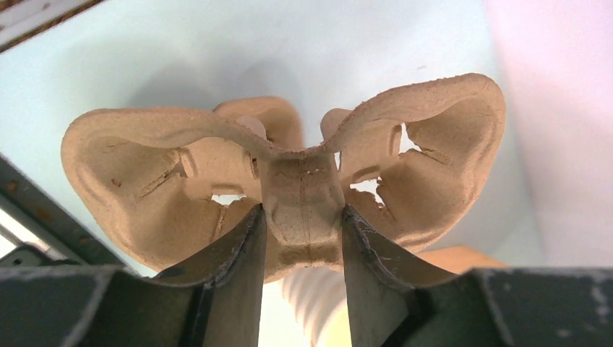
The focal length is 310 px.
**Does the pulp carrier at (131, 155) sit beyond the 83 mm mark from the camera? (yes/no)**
Yes

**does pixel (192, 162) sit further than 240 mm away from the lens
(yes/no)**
No

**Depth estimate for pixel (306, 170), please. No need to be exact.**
Roughly 127 mm

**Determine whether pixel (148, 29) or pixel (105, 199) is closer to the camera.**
Pixel (105, 199)

